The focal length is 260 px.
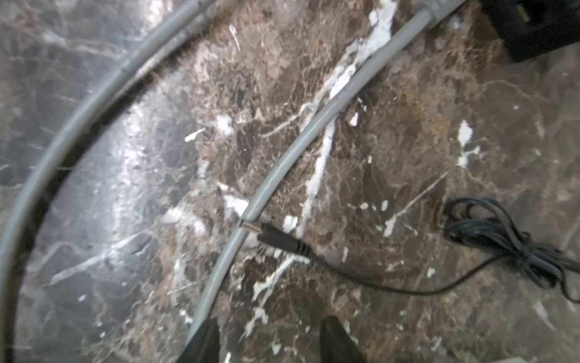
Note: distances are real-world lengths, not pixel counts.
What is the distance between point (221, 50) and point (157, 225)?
0.076 meters

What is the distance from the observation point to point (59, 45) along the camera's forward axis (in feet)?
0.313

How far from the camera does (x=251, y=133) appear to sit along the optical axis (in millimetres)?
114

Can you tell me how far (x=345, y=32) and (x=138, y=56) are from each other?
0.284 feet

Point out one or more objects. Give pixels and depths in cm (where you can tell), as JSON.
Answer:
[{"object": "grey cable", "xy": [300, 143]}, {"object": "bench", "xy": [109, 147], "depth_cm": 10.3}, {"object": "switch", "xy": [539, 4], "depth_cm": 11.3}, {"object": "black barrel plug", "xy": [278, 237], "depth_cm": 12.0}]

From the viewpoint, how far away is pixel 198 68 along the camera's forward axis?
10.7 centimetres

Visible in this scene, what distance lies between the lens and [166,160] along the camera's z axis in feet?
0.354

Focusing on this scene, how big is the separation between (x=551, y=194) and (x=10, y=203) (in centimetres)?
26.0

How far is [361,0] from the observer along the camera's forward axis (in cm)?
11.7

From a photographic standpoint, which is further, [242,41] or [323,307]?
[323,307]

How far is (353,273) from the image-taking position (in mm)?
131

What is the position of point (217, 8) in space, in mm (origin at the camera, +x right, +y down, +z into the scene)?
(-30, -67, 105)

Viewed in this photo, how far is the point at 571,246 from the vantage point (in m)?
0.156

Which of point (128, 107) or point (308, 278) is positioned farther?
point (308, 278)

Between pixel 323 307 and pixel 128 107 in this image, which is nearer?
pixel 128 107

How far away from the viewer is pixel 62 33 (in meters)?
0.095

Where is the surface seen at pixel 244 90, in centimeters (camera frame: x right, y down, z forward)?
(-2.0, -3.7, 11.1)

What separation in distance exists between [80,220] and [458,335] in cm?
19.8
